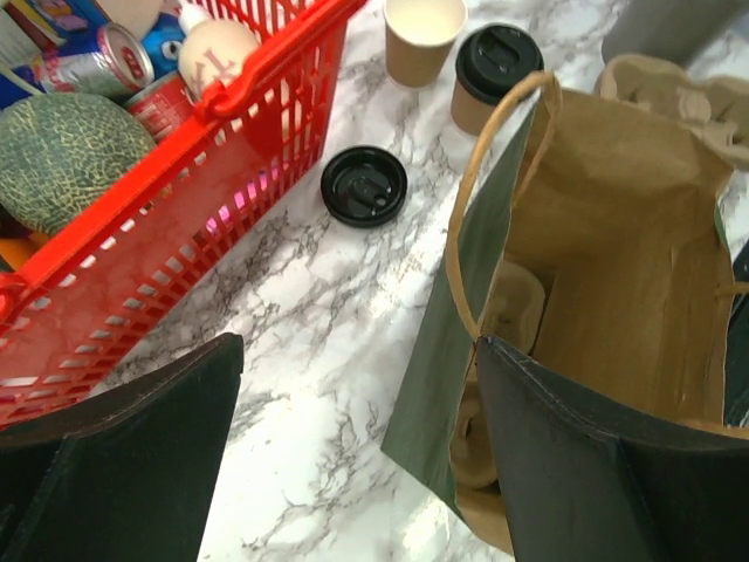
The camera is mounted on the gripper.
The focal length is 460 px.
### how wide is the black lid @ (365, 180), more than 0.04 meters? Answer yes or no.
yes

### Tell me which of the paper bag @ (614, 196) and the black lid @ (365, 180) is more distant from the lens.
black lid

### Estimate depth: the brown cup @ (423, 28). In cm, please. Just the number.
48.4

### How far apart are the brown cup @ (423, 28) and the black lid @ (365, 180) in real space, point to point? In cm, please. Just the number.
17.2

